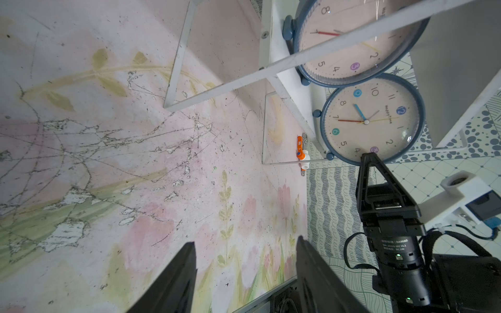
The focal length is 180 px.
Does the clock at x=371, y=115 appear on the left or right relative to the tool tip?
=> My answer: right.
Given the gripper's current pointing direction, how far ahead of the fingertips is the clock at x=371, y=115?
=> About 185 mm along the axis.
